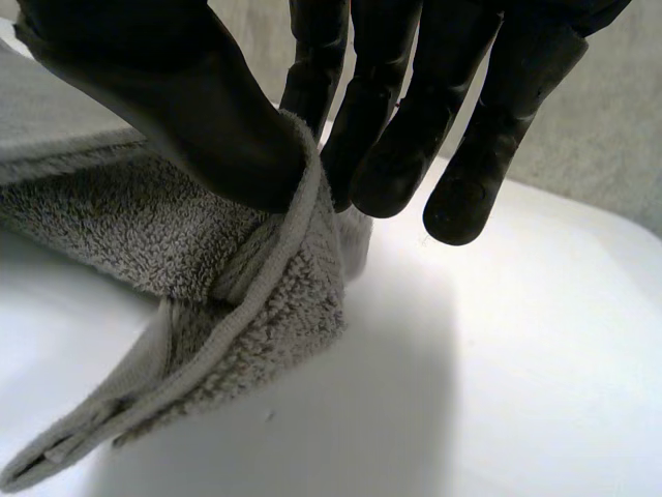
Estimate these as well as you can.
[request] How distant is the spot at (x=582, y=224) from the spot at (x=545, y=142)? (Unit: mm)
[reply] 141 mm
[request] Estimate how far from the lens the spot at (x=582, y=224) is. (Unit: mm)
[reply] 504 mm
[request] Range to the spot at (x=599, y=49)? (Unit: mm)
[reply] 519 mm
[request] For this image, determine the depth of the spot at (x=622, y=57). (Unit: mm)
[reply] 517 mm
[request] what depth is the spot at (x=545, y=142) at
(Unit: mm)
[reply] 577 mm
[request] At what distance from the camera does the spot at (x=592, y=100) appear? (Unit: mm)
[reply] 544 mm
